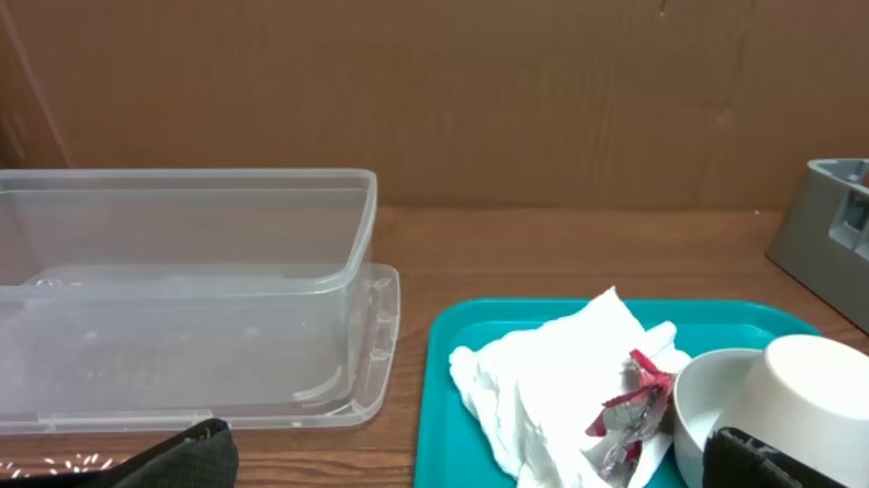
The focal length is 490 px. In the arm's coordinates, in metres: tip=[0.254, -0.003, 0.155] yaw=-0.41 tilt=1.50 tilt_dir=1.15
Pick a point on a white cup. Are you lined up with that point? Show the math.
White cup: at (815, 402)
Going straight down, the gripper lands: below the image
Offset right in the image ~ 0.154 m
Offset up in the image ~ 0.091 m
Image right, in the arm's axes = (cos(yaw), sin(yaw)) = (cos(-0.41), sin(-0.41)) = (0.917, -0.399)
Image up, in the arm's axes = (-sin(yaw), cos(yaw)) = (0.399, 0.917)
Move = offset right * image right + offset up * image up = 0.154 * (0.917, -0.399) + 0.091 * (0.399, 0.917) = (0.178, 0.022) m
New position = tip + move = (0.254, -0.003) + (0.178, 0.022) = (0.432, 0.019) m
Length of the move = sqrt(0.178**2 + 0.022**2) = 0.179 m
Lined up (within 0.02 m)? 0.179 >= 0.02, so no
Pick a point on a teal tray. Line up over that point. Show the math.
Teal tray: at (463, 485)
Going straight down, the gripper lands: below the image
Offset right in the image ~ 0.001 m
Offset up in the image ~ 0.108 m
Image right, in the arm's axes = (cos(yaw), sin(yaw)) = (cos(-0.41), sin(-0.41)) = (0.917, -0.399)
Image up, in the arm's axes = (-sin(yaw), cos(yaw)) = (0.399, 0.917)
Move = offset right * image right + offset up * image up = 0.001 * (0.917, -0.399) + 0.108 * (0.399, 0.917) = (0.044, 0.099) m
New position = tip + move = (0.254, -0.003) + (0.044, 0.099) = (0.298, 0.096) m
Length of the move = sqrt(0.044**2 + 0.099**2) = 0.108 m
Lined up already (within 0.02 m)? 0.108 >= 0.02, so no
